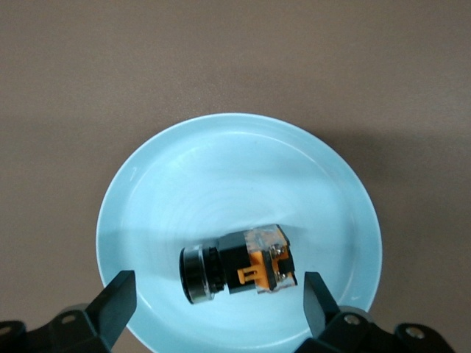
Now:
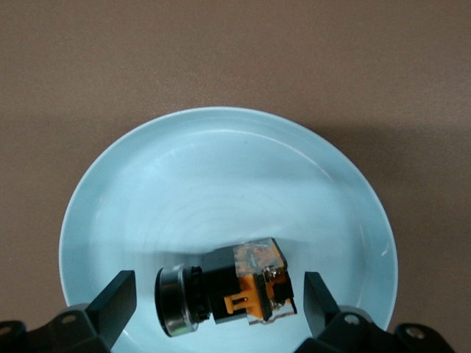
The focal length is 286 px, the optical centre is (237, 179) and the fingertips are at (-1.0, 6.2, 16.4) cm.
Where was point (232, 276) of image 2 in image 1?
[244, 253]
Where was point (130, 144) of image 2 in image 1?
[157, 144]
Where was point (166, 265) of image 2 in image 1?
[187, 245]
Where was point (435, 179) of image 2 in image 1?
[415, 175]
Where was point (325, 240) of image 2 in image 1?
[322, 226]
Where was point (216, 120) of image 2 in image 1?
[231, 124]
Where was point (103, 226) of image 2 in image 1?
[131, 214]
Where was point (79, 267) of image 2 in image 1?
[111, 248]
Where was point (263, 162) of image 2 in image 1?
[270, 160]
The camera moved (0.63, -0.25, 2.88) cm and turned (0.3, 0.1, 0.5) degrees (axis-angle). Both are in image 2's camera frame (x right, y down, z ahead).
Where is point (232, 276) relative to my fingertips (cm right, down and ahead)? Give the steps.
Match in image 1: (244, 253)
Lens distortion: small
Without the rotation = (244, 253) rotated by (-0.3, -0.1, -0.5) degrees = (244, 255)
Parallax in y = 255 - 276 = -21 px
Pixels from centre = 255 - 179 = 76 px
Depth = (focal length * move down - pixels from centre * move ahead) / parallax = (286 * (-0.25) - 76 * 2.88) / (-21) = (-71.5 - 218.88) / (-21) = -290.38 / (-21) = 13.8 cm
Right of the camera = (x - centre x) * depth / focal length = (232 - 237) * 13.8 / 286 = -0.2 cm
Down from the camera = (y - centre y) * depth / focal length = (276 - 179) * 13.8 / 286 = 4.7 cm
From the fingertips = (right, down, depth) - fingertips = (-0.2, 4.7, 13.8) - (-1.0, 6.2, 16.4) = (0.8, -1.5, -2.6) cm
If I closed now, would that point be between the fingertips? maybe
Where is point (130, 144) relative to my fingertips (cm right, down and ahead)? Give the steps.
Match in image 1: (157, 144)
Lens distortion: small
Without the rotation = (157, 144) rotated by (-0.3, -0.1, -0.5) degrees = (156, 146)
Parallax in x = 156 - 130 = 26 px
Pixels from centre = 156 - 237 = -81 px
Depth = (focal length * move right - pixels from centre * move ahead) / parallax = (286 * 0.63 - (-81) * 2.88) / 26 = (180.18 - (-233.28)) / 26 = 413.46 / 26 = 15.9 cm
Right of the camera = (x - centre x) * depth / focal length = (130 - 237) * 15.9 / 286 = -5.9 cm
Down from the camera = (y - centre y) * depth / focal length = (144 - 179) * 15.9 / 286 = -1.9 cm
From the fingertips = (right, down, depth) - fingertips = (-5.9, -1.9, 15.9) - (-1.0, 6.2, 16.4) = (-4.9, -8.1, -0.5) cm
If I closed now, would that point be between the fingertips? no
